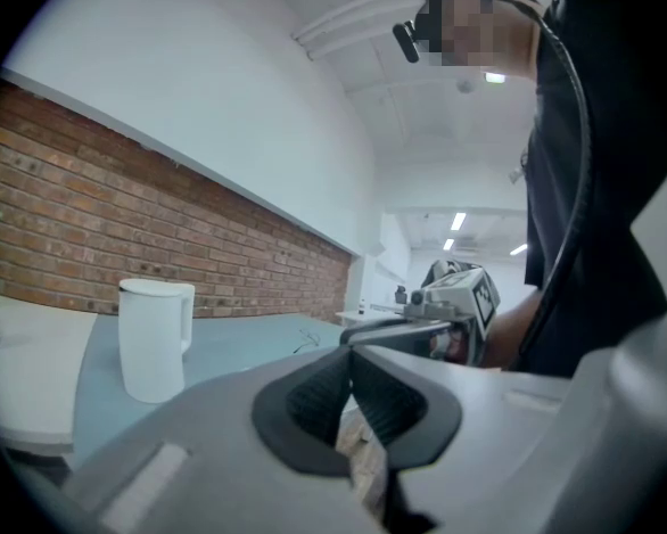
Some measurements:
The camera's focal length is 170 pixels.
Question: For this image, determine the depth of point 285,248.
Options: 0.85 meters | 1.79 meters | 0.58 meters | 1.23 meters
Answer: 1.23 meters

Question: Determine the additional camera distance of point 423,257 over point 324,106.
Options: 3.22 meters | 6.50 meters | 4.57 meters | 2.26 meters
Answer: 4.57 meters

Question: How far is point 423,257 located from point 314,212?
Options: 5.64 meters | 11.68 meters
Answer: 5.64 meters

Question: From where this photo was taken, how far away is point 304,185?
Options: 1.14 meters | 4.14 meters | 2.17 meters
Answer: 1.14 meters

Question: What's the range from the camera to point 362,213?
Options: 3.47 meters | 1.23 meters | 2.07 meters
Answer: 2.07 meters

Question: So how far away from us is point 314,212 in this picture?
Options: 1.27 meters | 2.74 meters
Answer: 1.27 meters

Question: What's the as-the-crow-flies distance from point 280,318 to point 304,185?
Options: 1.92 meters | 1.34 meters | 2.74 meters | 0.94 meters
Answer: 0.94 meters

